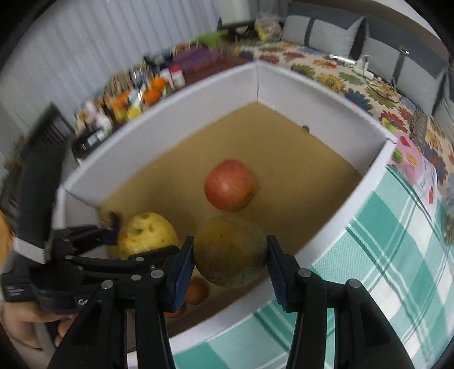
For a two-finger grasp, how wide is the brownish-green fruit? 48 millimetres
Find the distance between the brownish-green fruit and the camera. 97 millimetres
